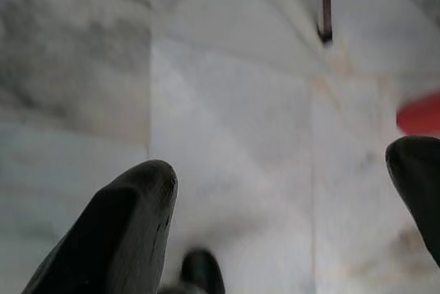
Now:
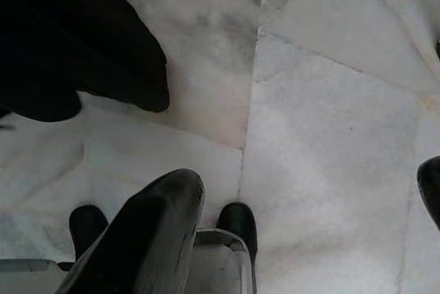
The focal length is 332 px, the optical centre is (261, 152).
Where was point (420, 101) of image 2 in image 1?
[310, 83]
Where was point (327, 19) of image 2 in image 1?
[216, 16]
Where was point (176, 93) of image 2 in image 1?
[75, 97]
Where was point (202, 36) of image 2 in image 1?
[97, 41]
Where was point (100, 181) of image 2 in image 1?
[0, 193]
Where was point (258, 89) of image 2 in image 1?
[157, 87]
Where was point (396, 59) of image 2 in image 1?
[283, 47]
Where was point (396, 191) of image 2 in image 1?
[299, 168]
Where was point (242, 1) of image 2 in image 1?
[133, 5]
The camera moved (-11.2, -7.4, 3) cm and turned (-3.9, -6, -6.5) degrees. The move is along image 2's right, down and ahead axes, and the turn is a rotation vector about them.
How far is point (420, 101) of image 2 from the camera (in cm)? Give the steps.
Same point in image 1: (310, 83)
Lens distortion: small
With the camera's turn undone = (310, 83) rotated by (3.9, 6, 6.5) degrees = (356, 66)
Disparity in x = 356 - 420 = -64 px
Pixels from centre = 356 - 261 = 95 px
Depth = (focal length * move right - pixels from centre * move ahead) / disparity = (332 * (-11.2) - 95 * 3) / (-64) = (-3718.4 - 285) / (-64) = -4003.4 / (-64) = 62.6 cm
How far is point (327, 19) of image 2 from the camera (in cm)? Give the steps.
Same point in image 1: (216, 16)
Lens distortion: small
With the camera's turn undone = (216, 16) rotated by (3.9, 6, 6.5) degrees = (267, -13)
Disparity in x = 267 - 327 = -60 px
Pixels from centre = 267 - 261 = 6 px
Depth = (focal length * move right - pixels from centre * move ahead) / disparity = (332 * (-11.2) - 6 * 3) / (-60) = (-3718.4 - 18) / (-60) = -3736.4 / (-60) = 62.3 cm
